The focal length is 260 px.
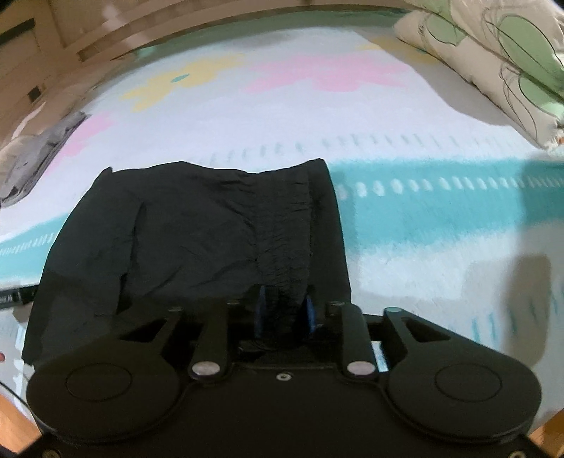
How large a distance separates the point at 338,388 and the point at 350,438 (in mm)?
15

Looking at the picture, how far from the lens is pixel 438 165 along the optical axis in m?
0.24

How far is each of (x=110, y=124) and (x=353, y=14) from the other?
1010 mm

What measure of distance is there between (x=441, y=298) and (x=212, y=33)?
1.15 meters

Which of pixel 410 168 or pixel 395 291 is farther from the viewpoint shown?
pixel 410 168

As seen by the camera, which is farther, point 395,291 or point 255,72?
point 255,72

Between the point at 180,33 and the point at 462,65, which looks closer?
the point at 462,65

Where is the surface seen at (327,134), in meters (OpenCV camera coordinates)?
(0.049, -0.117, 0.293)

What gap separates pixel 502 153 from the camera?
9.60 inches

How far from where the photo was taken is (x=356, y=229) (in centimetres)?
21.2

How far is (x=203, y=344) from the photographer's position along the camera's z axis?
0.216 ft

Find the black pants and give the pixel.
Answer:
(197,225)

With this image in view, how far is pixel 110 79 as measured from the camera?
0.75 metres

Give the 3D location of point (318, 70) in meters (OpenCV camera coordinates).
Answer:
(0.061, -0.299, 0.417)

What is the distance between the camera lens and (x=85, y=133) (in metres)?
0.47

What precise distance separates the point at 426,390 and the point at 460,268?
0.17 metres

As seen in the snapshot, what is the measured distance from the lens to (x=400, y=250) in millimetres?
194

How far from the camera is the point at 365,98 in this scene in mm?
339
